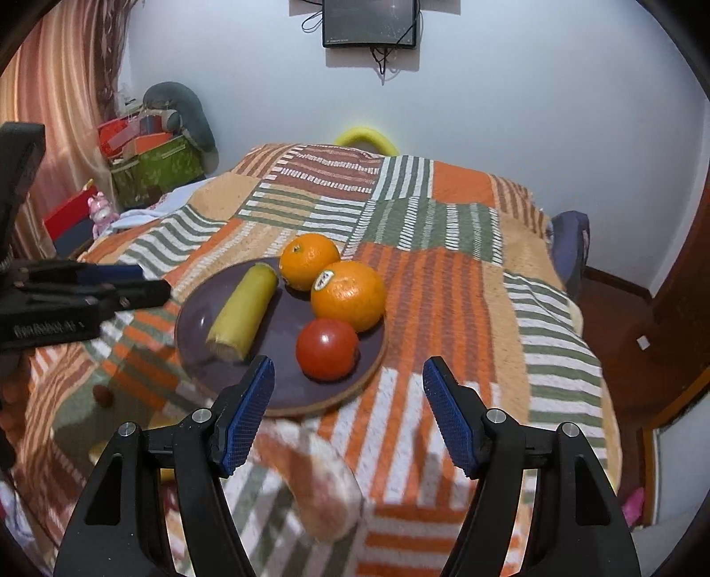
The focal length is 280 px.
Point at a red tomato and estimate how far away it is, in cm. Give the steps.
Pixel: (326, 345)
Endpoints: (324, 381), (329, 318)
Apparent size = sqrt((329 - 324)^2 + (381 - 318)^2) = 63 px
Physical size: about 4.7 cm
Depth = focal length * physical size / apparent size = 280 * 4.7 / 63 = 20.9 cm
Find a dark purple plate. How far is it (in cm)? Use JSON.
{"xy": [299, 395], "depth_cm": 19.2}
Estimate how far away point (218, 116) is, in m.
1.183
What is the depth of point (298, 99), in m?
1.062
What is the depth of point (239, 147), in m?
1.302
